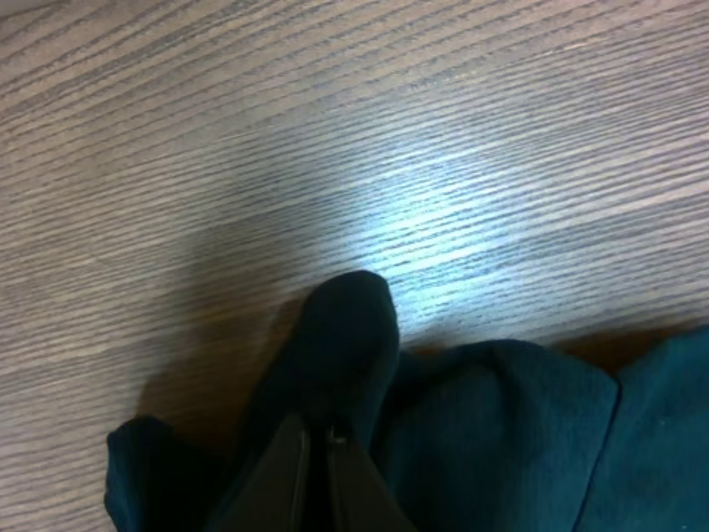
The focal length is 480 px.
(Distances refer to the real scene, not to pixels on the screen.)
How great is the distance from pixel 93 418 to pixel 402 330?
0.493ft

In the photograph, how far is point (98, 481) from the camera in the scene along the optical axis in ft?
0.707

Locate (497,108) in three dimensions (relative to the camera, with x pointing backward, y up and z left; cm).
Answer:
(-22.2, 7.1, -6.4)

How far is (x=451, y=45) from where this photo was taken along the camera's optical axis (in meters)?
0.222

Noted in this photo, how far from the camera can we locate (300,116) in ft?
0.719

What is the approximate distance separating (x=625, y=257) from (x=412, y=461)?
0.131m

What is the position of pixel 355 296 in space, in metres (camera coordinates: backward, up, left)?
(-0.212, -0.013, 0.000)

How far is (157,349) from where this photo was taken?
0.217 metres

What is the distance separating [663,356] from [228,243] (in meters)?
0.198

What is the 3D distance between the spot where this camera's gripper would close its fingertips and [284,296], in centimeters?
12.8

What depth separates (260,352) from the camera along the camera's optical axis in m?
0.219

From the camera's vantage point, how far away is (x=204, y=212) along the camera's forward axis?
21.8 centimetres

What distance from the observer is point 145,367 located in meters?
0.217

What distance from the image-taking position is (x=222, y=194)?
0.218m

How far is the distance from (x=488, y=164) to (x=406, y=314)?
77 mm

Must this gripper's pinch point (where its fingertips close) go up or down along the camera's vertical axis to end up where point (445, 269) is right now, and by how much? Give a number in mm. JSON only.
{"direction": "up", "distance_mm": 32}

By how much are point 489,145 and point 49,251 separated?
0.211 m

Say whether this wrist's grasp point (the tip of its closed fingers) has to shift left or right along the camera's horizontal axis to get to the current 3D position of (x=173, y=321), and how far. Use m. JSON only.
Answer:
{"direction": "left", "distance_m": 0.076}

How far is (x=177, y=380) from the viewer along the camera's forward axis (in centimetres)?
21.7

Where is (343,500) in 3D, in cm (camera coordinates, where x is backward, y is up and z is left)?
(-6.2, -3.0, 0.2)

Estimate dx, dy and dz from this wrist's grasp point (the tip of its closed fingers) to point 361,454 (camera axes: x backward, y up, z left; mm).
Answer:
(20, 5, -9)

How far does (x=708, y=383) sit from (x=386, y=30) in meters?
0.211
